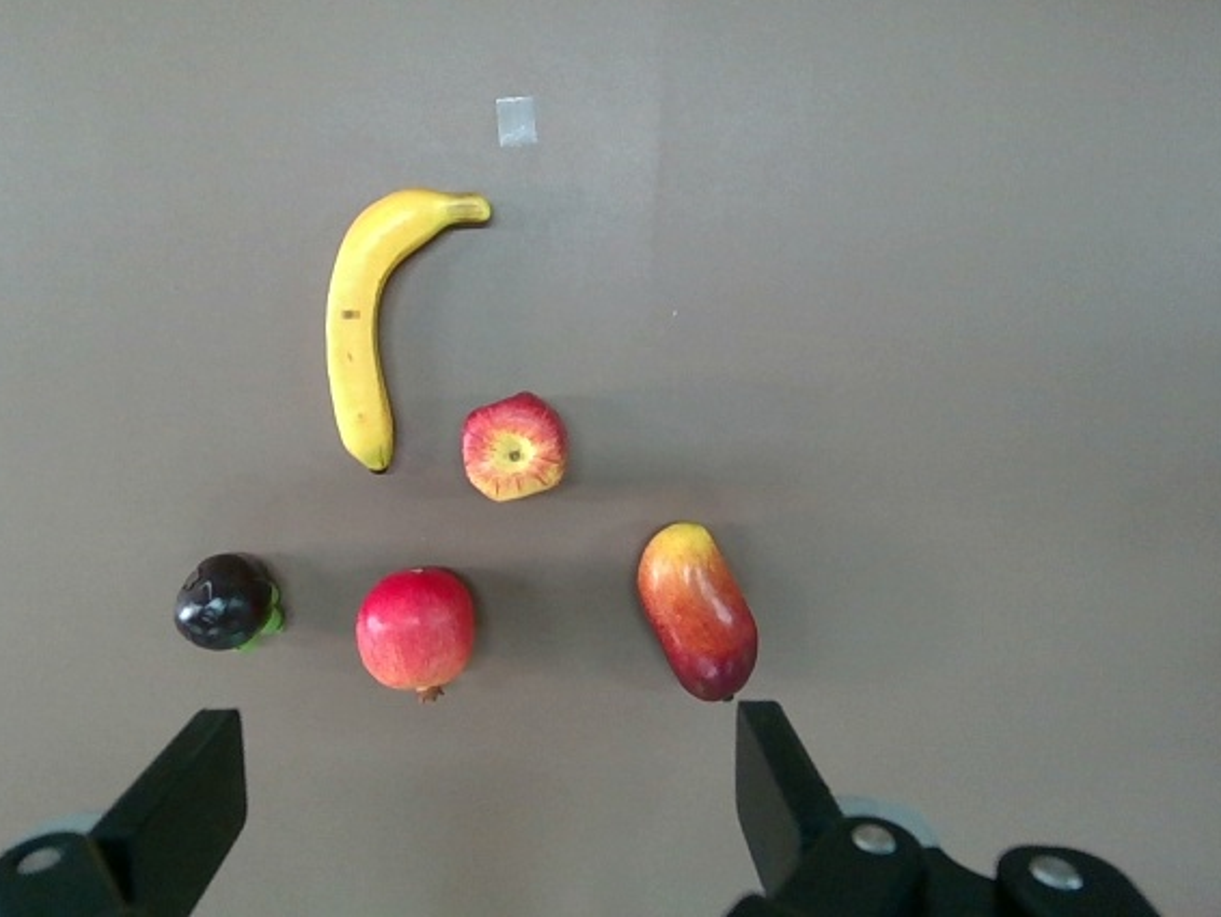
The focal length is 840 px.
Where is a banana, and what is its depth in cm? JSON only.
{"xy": [363, 313], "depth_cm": 52.5}
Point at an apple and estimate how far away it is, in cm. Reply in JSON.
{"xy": [514, 447], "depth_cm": 51.0}
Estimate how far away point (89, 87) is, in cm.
53.8
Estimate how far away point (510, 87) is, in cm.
53.2
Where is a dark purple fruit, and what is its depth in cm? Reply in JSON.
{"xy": [229, 603], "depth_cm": 54.0}
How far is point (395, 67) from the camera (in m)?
0.53
